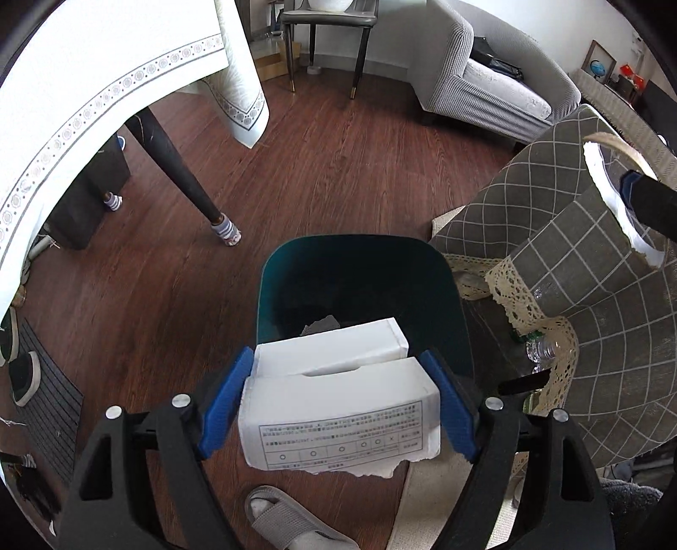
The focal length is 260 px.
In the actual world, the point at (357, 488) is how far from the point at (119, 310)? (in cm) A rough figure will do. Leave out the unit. 70
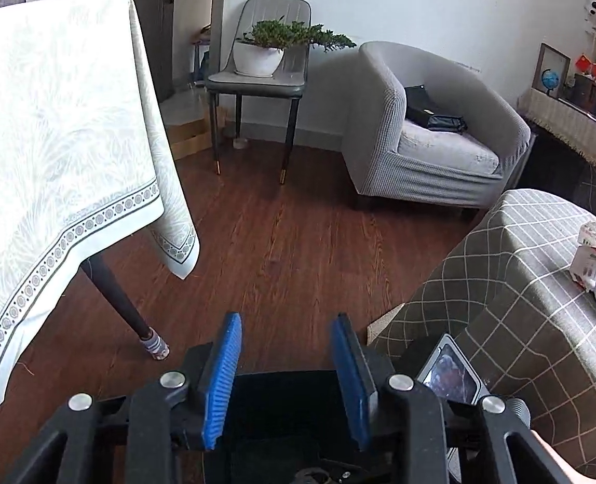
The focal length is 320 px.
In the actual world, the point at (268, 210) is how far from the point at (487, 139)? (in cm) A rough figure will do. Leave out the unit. 99
